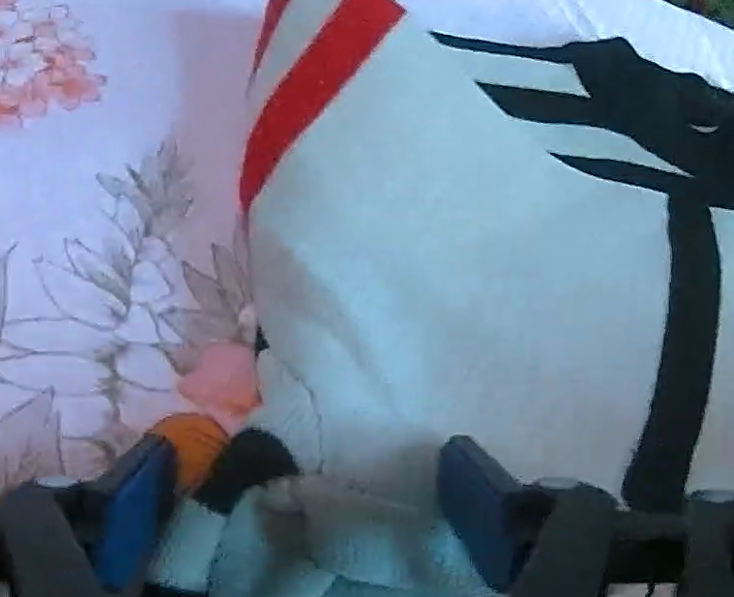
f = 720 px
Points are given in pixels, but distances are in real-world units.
Between point 518,3 and point 235,310, the distance is 25.2cm.
Straight-line distance, point 650,188 to point 608,47: 9.9cm.
Going straight from point 417,14 to point 641,14 covers 17.4cm.
Looking through the camera, point 641,14 is about 39.3cm away.
Seen from the camera, point 235,310 lies at a depth of 18.4cm.
